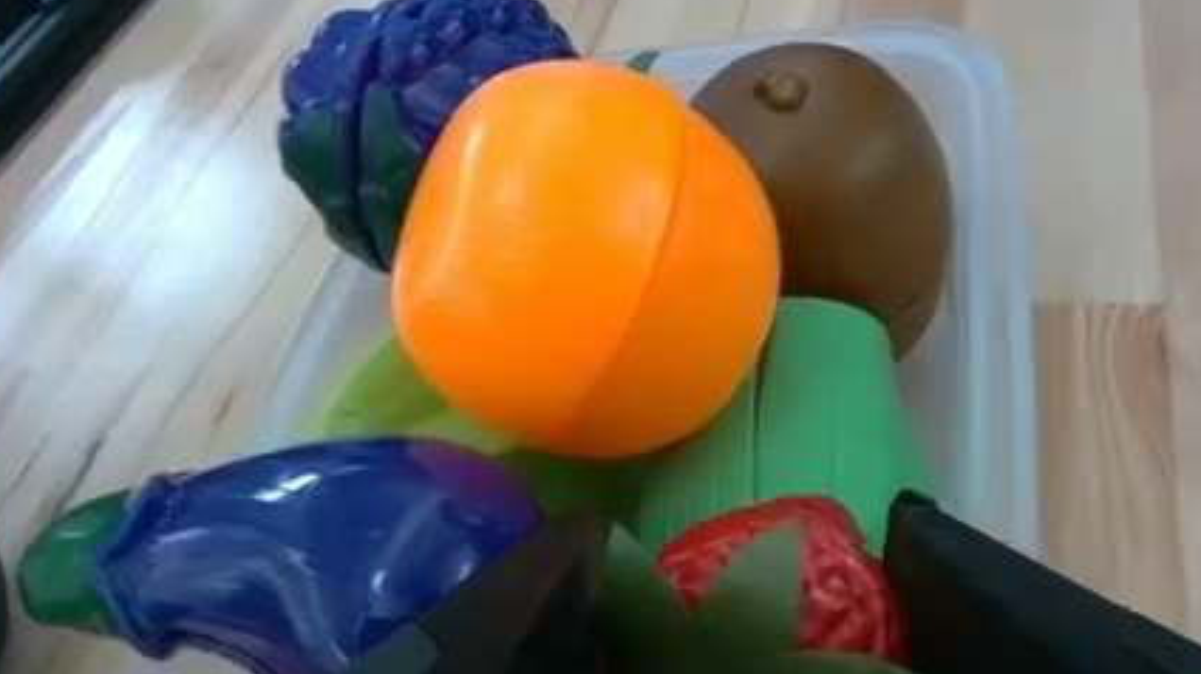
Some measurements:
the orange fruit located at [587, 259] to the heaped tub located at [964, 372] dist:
4.3 inches
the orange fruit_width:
1.9 inches
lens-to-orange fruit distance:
4.3 inches
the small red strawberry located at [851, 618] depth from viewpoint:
3.5 inches
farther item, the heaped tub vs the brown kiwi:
The heaped tub
